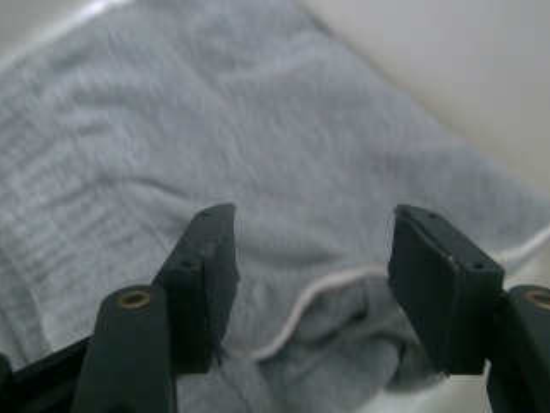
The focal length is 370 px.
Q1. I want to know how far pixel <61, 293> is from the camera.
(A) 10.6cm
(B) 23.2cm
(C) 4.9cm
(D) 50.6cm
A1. (A) 10.6cm

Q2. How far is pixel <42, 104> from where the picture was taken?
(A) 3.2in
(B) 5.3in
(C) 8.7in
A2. (B) 5.3in

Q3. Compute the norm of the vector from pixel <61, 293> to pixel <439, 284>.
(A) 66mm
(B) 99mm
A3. (B) 99mm

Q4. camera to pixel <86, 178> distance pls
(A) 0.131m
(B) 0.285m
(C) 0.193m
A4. (A) 0.131m

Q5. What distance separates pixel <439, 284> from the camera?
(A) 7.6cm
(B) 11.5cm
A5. (A) 7.6cm

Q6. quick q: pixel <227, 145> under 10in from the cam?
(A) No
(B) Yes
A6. (B) Yes

